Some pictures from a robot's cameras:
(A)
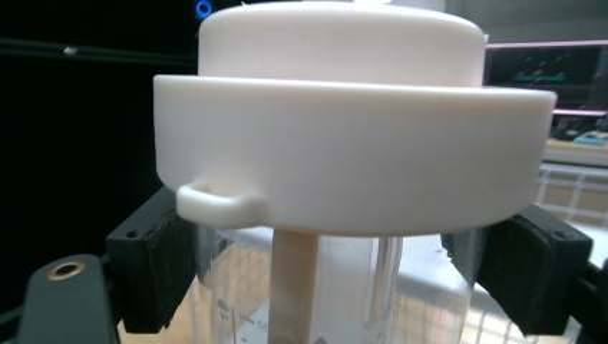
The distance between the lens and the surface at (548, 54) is 1.55 m.
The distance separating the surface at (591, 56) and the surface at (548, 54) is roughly 0.16 m.
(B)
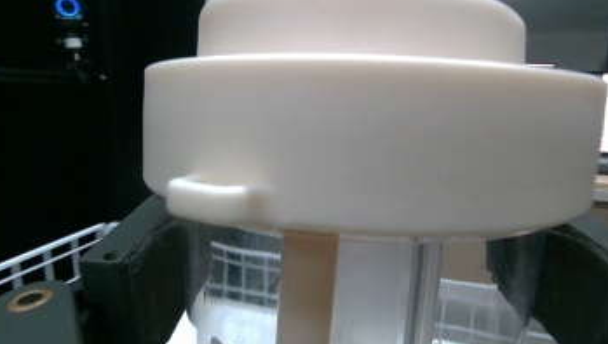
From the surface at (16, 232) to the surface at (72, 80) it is 0.48 m.
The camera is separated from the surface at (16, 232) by 1.12 m.
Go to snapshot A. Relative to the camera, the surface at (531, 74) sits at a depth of 1.60 m.
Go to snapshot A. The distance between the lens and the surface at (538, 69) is 1.58 m.
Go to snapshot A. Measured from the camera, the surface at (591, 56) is 1.46 m away.
